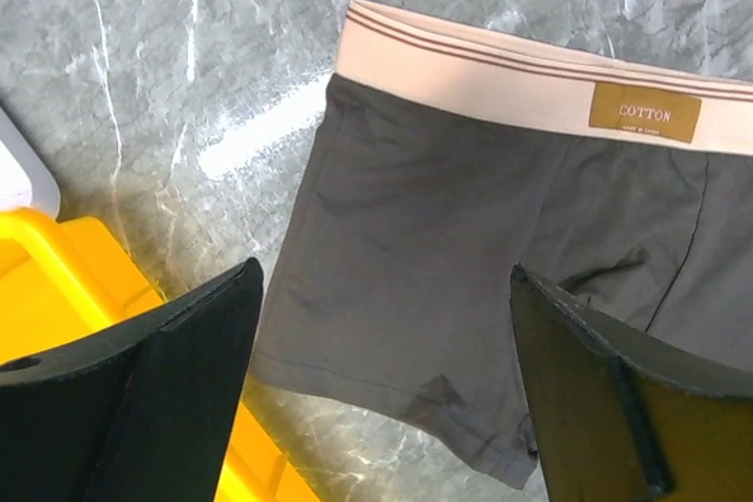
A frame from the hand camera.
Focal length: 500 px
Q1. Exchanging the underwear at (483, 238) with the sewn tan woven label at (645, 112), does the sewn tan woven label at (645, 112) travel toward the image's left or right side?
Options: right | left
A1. left

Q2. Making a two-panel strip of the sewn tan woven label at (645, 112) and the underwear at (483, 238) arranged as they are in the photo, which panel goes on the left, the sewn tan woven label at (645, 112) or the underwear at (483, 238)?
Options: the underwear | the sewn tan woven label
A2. the underwear

